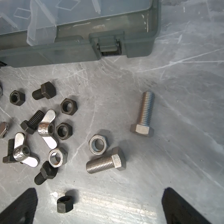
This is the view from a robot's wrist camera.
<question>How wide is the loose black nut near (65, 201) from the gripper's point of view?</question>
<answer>0.8 inches.</answer>
